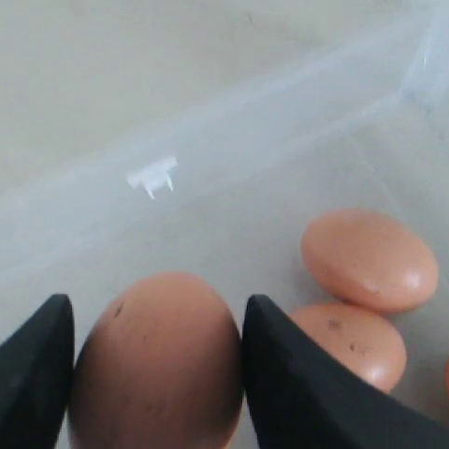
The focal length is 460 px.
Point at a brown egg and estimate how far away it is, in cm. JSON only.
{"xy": [158, 383], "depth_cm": 9.2}
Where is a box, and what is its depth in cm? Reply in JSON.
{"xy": [210, 194], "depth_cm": 28.1}
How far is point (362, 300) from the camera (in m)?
0.203
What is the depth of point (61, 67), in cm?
34.5
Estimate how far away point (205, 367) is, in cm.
9.7
